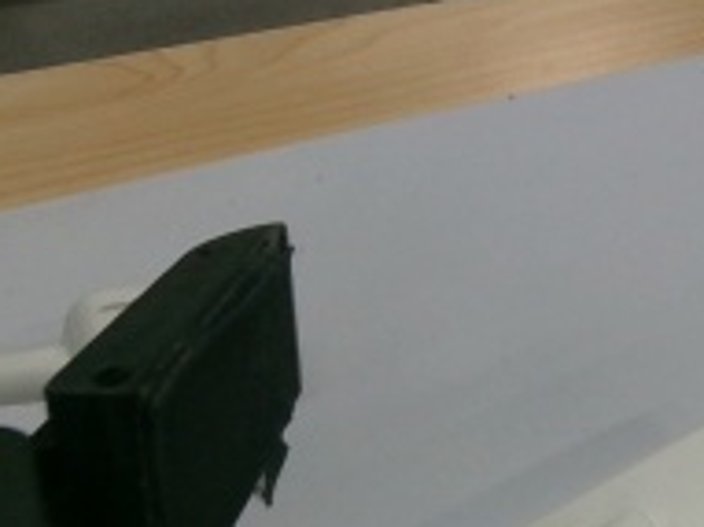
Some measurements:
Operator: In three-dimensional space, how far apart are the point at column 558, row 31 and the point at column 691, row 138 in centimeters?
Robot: 10.5
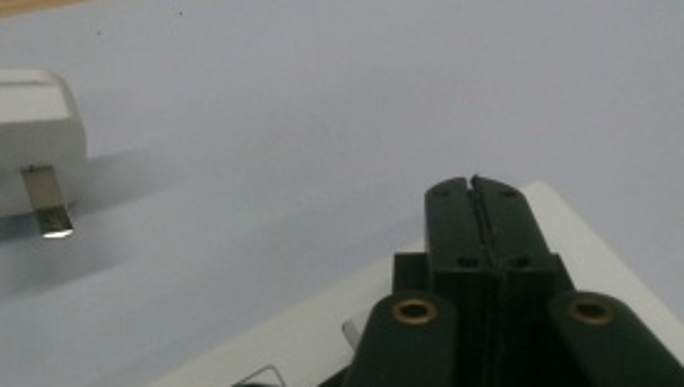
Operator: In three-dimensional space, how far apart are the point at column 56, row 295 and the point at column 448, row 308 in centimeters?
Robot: 10.8
